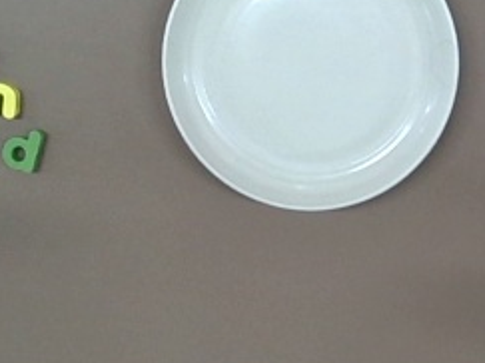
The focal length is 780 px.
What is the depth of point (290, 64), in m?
0.536
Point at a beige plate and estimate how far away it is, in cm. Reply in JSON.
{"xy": [310, 62], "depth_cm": 53.6}
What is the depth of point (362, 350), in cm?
58.6
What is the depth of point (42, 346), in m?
0.593
